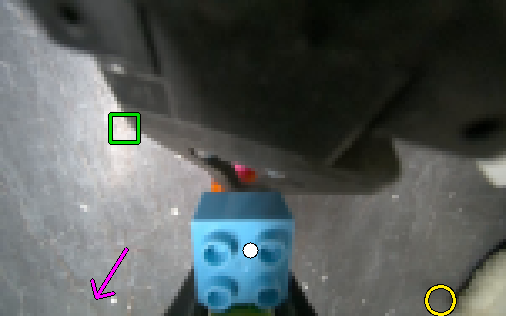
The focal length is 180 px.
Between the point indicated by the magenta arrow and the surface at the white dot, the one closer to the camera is the surface at the white dot.
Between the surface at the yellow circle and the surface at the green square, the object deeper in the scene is the surface at the yellow circle.
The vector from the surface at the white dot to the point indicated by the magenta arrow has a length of 209mm.
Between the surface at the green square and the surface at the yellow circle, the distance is 427mm.
